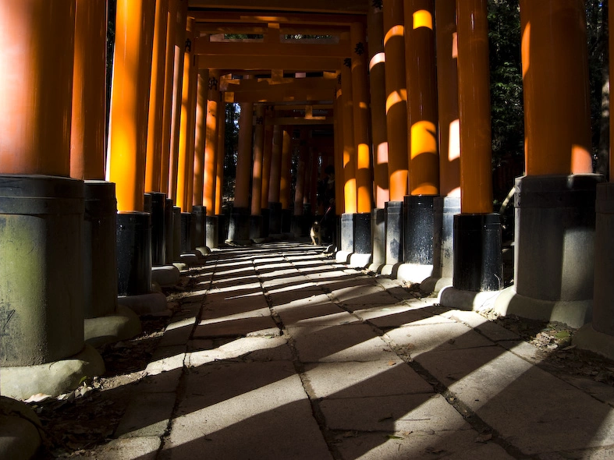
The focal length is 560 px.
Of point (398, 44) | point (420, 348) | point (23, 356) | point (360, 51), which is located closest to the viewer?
point (23, 356)

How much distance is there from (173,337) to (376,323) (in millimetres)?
1635

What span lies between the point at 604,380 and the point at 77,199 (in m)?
2.96

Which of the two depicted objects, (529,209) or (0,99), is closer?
(0,99)

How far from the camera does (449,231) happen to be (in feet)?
20.1

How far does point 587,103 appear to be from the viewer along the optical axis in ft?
14.3

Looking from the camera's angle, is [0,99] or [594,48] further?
[594,48]

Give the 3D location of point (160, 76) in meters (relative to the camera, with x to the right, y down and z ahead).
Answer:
(-1.97, -2.07, 7.59)

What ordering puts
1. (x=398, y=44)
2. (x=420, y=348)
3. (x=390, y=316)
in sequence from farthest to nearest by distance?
(x=398, y=44), (x=390, y=316), (x=420, y=348)

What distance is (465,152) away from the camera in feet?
17.7

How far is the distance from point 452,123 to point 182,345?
156 inches

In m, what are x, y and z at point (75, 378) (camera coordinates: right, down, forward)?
(-1.21, 0.78, 2.97)

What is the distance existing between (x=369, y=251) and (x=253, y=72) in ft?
31.4

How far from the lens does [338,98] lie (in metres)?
15.9

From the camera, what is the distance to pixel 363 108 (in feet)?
36.5

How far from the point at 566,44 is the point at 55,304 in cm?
396

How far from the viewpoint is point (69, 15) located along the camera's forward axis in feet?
10.0

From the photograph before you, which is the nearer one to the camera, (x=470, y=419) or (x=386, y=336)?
(x=470, y=419)

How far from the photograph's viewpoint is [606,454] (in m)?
2.07

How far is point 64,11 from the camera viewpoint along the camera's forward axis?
9.84 ft

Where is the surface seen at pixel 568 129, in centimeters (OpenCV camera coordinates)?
(198, -77, 424)

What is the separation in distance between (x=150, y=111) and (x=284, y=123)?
14190 millimetres

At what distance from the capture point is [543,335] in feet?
12.8
